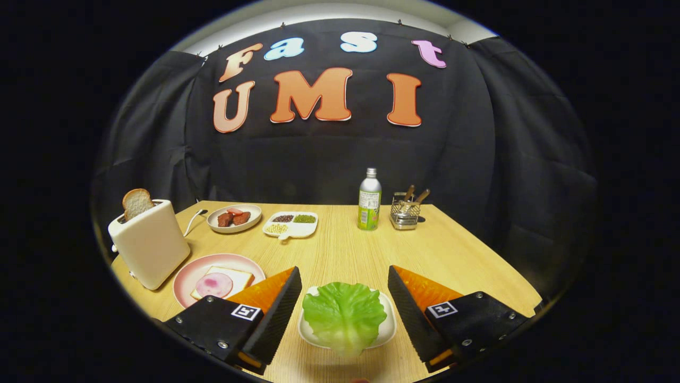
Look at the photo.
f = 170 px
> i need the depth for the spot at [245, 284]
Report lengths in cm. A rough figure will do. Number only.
25
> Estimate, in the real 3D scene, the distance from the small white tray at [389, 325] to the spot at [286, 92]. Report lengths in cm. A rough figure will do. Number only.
97
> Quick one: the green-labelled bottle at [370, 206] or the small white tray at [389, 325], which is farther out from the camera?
green-labelled bottle
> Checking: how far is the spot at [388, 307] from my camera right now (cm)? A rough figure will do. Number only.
22
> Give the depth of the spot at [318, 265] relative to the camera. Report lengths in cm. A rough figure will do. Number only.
37
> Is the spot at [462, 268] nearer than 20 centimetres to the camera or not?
No.
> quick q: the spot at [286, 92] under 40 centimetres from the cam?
No.
